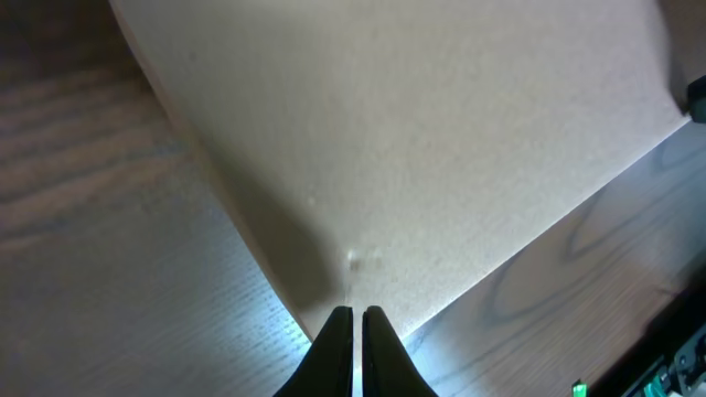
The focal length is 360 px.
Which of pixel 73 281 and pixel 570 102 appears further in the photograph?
pixel 73 281

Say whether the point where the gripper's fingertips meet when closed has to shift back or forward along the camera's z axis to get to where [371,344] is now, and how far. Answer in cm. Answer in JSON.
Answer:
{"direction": "back", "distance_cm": 2.4}

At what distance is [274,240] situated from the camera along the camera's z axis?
0.327 feet

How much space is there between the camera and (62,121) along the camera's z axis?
177 millimetres

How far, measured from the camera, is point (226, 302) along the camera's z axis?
8.60 inches

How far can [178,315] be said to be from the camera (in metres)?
0.209

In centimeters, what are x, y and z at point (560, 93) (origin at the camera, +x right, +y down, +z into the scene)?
(7.4, -3.9, 12.9)

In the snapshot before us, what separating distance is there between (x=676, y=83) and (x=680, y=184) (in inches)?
12.08

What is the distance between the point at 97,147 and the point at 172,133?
3.6 centimetres

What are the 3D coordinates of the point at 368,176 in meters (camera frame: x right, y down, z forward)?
(0.004, -0.007, 0.107)

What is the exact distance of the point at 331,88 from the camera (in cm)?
10.1

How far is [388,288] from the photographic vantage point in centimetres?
11.1

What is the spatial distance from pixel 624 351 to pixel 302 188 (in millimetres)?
440

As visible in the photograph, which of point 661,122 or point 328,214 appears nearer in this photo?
point 328,214

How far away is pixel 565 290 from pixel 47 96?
1.315 ft

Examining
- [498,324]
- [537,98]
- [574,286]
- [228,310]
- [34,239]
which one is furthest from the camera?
[574,286]

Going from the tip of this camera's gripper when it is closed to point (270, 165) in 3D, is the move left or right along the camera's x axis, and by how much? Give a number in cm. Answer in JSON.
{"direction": "left", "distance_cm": 2.2}

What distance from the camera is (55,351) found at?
7.44 inches

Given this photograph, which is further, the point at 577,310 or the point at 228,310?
the point at 577,310

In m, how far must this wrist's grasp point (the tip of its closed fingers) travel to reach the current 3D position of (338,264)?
0.018

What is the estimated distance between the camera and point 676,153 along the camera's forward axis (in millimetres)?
361

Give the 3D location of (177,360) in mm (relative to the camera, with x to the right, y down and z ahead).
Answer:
(-107, 96, 212)

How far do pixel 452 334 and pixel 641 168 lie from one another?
25.0 centimetres

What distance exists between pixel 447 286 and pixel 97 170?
18.3cm

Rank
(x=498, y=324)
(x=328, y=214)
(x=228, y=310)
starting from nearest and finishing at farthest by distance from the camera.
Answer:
(x=328, y=214), (x=228, y=310), (x=498, y=324)

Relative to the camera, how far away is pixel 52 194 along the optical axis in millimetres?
179

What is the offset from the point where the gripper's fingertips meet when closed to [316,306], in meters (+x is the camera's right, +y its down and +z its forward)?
(-0.011, -0.002, 0.010)
